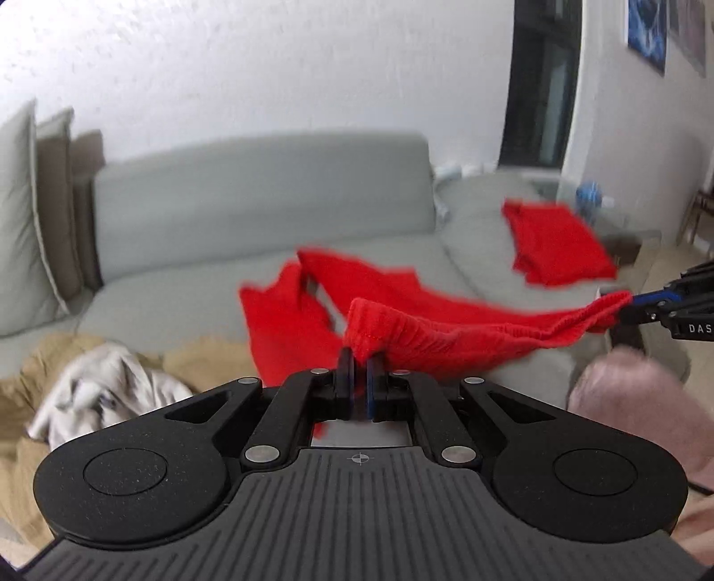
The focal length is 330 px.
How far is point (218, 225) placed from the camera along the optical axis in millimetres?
708

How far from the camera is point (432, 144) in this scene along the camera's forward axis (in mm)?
919

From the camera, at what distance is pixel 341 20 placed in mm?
649

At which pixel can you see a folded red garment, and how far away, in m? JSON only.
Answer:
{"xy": [558, 246], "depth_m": 0.585}

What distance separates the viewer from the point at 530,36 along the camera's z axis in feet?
2.785

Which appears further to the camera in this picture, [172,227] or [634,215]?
[634,215]

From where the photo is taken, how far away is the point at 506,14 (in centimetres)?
70.9

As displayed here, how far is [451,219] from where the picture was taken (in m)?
0.786

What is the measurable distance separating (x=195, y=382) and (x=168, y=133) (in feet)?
2.221

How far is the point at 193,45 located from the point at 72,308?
2.214 feet

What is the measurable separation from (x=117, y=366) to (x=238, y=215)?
1.581ft

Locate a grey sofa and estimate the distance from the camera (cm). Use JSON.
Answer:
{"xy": [268, 197], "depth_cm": 72.6}

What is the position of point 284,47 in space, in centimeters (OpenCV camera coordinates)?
(-19.3, -59.0, 65.9)

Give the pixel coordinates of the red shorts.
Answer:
[446, 326]

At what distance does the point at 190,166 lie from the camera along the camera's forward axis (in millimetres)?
664

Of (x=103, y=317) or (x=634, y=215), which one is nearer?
(x=103, y=317)

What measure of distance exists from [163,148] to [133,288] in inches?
14.77

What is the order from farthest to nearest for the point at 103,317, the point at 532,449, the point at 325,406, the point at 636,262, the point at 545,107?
the point at 545,107 > the point at 636,262 > the point at 103,317 > the point at 325,406 > the point at 532,449

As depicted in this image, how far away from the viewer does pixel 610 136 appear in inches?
44.01

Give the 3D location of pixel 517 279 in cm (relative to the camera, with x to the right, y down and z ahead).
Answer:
(29.0, -1.7, 59.2)
